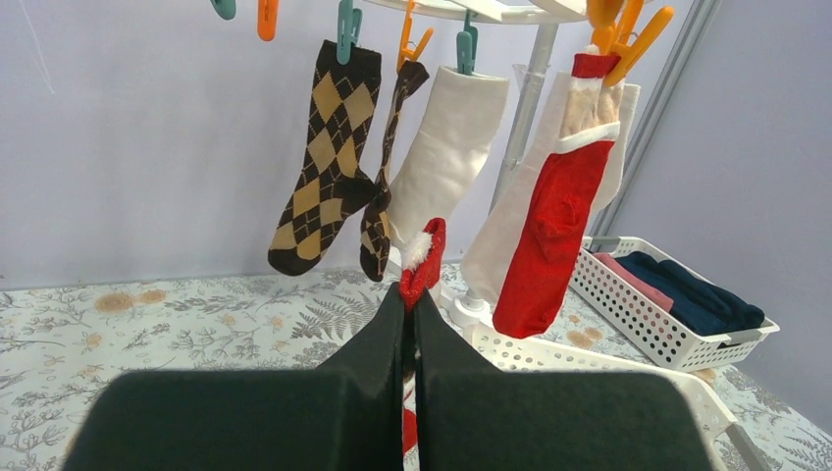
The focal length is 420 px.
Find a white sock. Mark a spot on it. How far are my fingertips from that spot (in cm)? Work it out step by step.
Where the fingertips would meet: at (411, 293), depth ≈ 14.9 cm
White sock: at (442, 164), depth ≈ 47.5 cm
Ahead = object depth − fingertip depth = 47.5 − 14.9 = 32.6 cm
Right of the fingertips ≈ 3.0 cm
Down from the fingertips ≈ -10.4 cm
Distance = √(ahead² + right² + down²) = √(32.6² + 3.0² + (-10.4)²) = 34.3 cm
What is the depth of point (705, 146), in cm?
79.0
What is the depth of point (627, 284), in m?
0.68
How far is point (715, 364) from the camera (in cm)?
66.2
